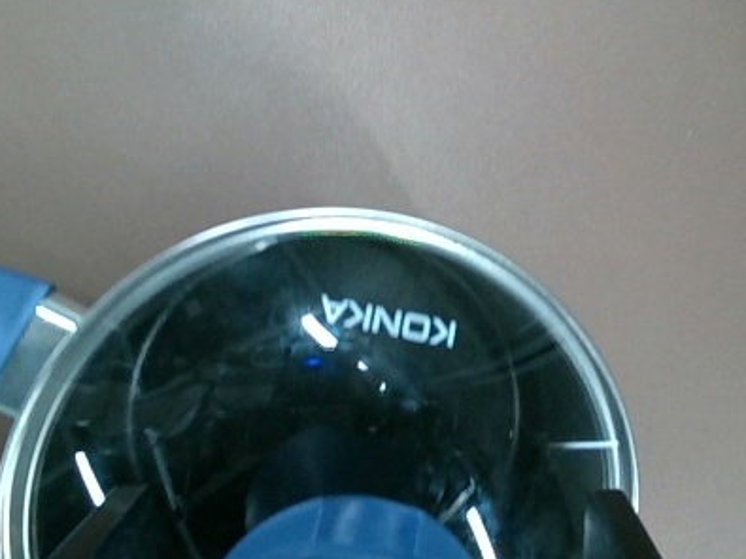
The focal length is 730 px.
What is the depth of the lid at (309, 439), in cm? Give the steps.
Physical size ~ 16.4 cm
Edge pixels: (12, 439), (629, 439)
Size in pixels = 629 - 12 = 617 px
Depth = focal length * physical size / size in pixels = 730 * 16.4 / 617 = 19.4 cm
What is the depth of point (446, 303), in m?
0.20
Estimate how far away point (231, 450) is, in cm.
20.1
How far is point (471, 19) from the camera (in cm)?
27.8
